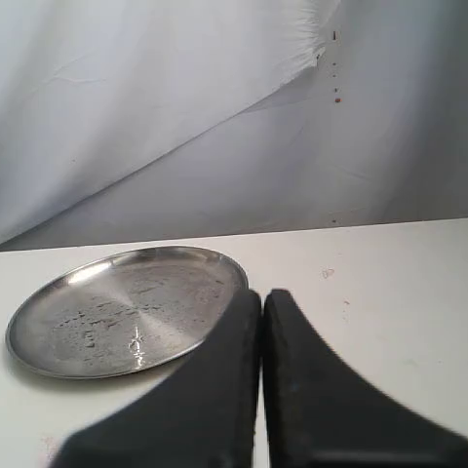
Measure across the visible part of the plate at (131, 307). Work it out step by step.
Actual size ≈ 25.6 cm
Edge pixels: (10, 352), (244, 274)
Size in the image = √((244 − 10)² + (352 − 274)²) = 247 px
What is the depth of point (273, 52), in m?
0.832
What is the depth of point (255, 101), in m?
0.872
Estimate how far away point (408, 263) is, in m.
0.602
